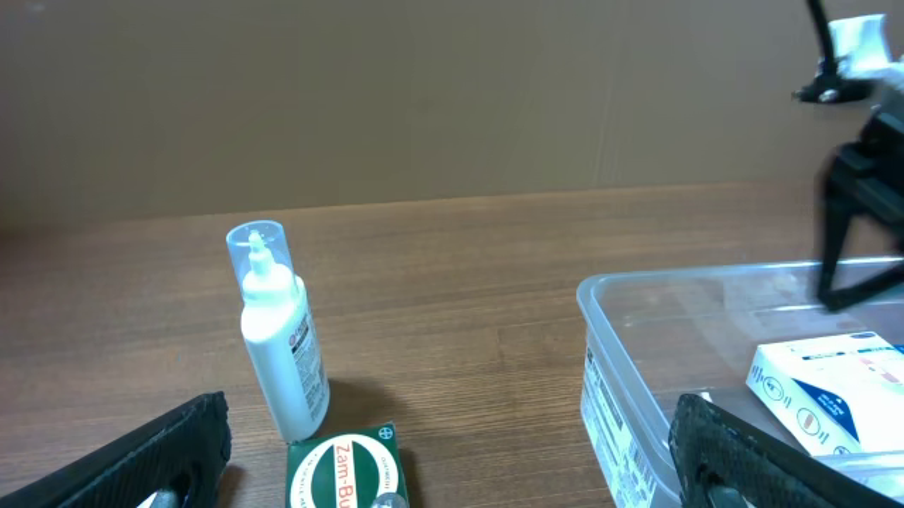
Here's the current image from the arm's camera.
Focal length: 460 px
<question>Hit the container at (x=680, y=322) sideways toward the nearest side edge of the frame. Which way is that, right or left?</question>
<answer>right</answer>
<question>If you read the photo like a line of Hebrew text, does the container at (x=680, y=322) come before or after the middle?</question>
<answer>before</answer>
